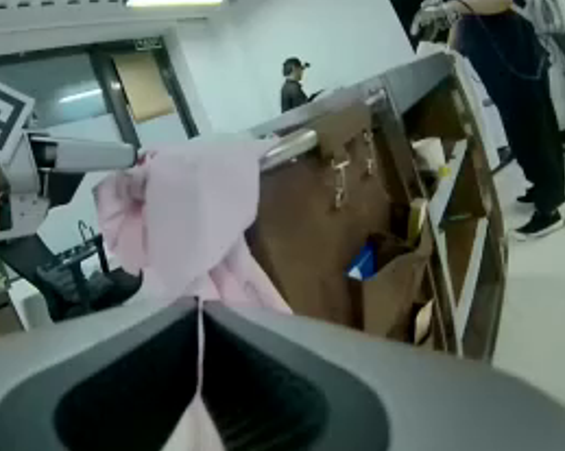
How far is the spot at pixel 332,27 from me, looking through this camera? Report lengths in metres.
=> 3.205 metres
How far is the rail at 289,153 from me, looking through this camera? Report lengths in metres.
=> 0.355 metres
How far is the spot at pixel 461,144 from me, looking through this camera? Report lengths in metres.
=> 1.109 metres
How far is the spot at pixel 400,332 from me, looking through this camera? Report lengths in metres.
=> 0.548 metres
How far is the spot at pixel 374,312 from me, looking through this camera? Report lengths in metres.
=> 0.442 metres
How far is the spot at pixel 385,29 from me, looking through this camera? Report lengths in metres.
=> 2.966 metres
